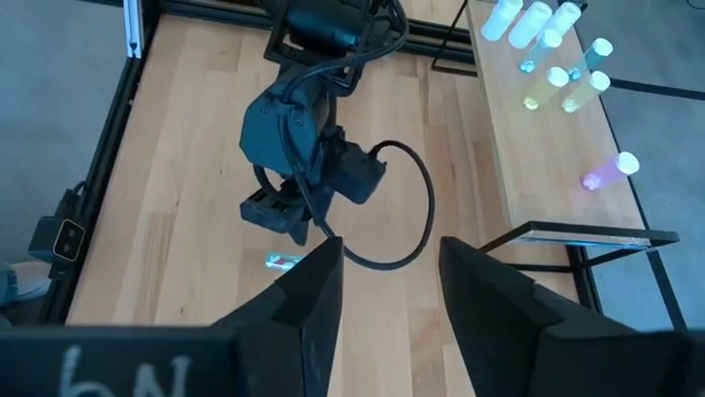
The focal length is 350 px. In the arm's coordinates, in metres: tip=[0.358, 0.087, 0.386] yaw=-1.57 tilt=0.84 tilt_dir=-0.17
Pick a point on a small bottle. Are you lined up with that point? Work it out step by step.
Small bottle: pixel (620, 167)
Where the gripper would land if lowered straight down: (302, 344)
Error right in the image ≈ 0.353 m
Error up in the image ≈ 0.184 m
Image right, in the arm's axes = (cos(yaw), sin(yaw)) = (cos(-1.57), sin(-1.57)) = (0.001, -1.000)
Image up, in the arm's axes = (-sin(yaw), cos(yaw)) = (1.000, 0.001)
Move = error right * image right + error up * image up = 0.353 * (0.001, -1.000) + 0.184 * (1.000, 0.001) = (0.184, -0.353) m
Target = tip + move = (0.358, 0.087) + (0.184, -0.353) = (0.542, -0.266) m
Length of the move = sqrt(0.184^2 + (-0.353)^2) = 0.398 m
Lined up (within 0.02 m)? 0.398 >= 0.02, so no
